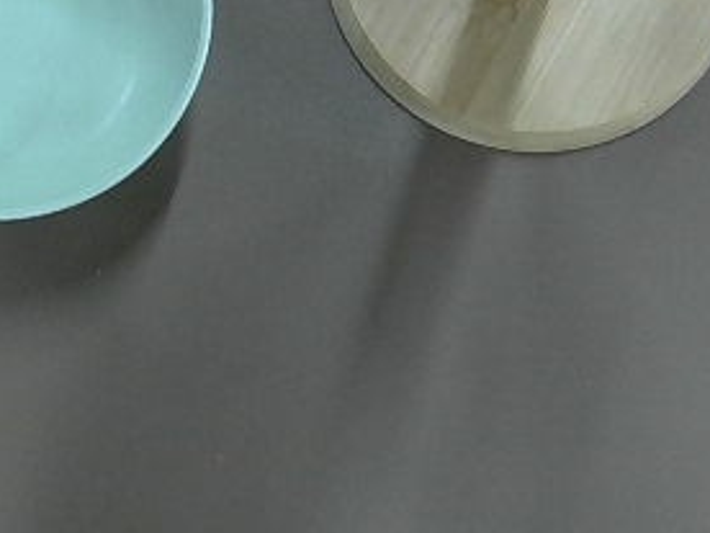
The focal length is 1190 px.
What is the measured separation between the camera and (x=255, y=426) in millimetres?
411

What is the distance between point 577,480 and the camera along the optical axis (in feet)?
1.360

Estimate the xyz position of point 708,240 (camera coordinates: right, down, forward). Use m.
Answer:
(0.122, -0.009, 0.426)

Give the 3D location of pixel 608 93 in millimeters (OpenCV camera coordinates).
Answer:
(88, -60, 420)

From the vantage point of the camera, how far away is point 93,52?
410mm

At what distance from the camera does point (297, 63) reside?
426 mm

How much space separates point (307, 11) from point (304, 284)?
0.100 meters

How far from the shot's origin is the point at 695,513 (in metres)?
0.415

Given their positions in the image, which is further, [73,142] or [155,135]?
[73,142]

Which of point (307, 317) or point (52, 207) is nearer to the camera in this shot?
point (52, 207)

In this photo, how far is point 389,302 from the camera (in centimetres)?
41.8

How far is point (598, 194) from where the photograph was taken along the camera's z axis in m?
0.426

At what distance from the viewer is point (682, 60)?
0.422 metres

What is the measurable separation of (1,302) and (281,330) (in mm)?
99

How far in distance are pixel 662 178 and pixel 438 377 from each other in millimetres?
105

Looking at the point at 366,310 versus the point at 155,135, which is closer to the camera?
the point at 155,135

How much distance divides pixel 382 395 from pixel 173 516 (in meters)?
0.082

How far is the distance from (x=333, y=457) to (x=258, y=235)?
3.15 inches

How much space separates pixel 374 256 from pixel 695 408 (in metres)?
0.119

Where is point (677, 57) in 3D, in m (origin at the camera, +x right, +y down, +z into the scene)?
(0.112, -0.073, 0.422)

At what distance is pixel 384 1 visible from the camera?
41.9cm
